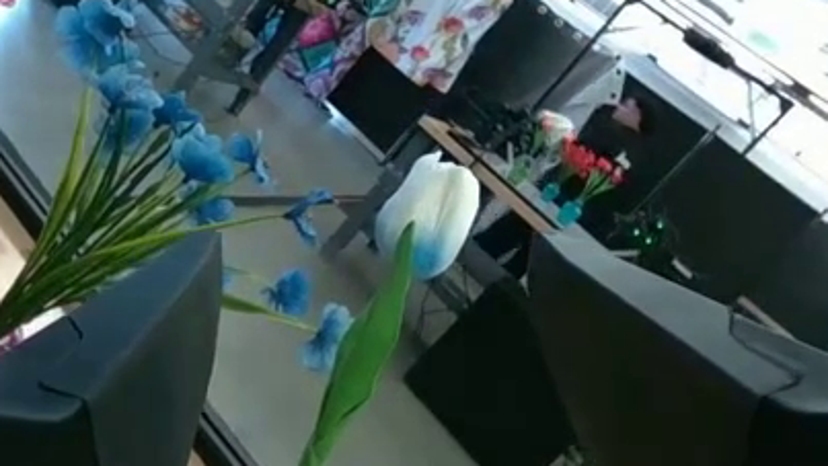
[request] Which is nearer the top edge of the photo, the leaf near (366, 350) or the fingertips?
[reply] The fingertips
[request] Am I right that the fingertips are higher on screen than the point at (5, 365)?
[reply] Yes
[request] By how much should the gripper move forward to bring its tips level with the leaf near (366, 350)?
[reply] ~4.5 inches
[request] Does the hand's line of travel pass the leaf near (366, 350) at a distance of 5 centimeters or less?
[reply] No
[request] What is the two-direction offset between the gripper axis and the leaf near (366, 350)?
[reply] Right 0.1 inches; down 4.0 inches
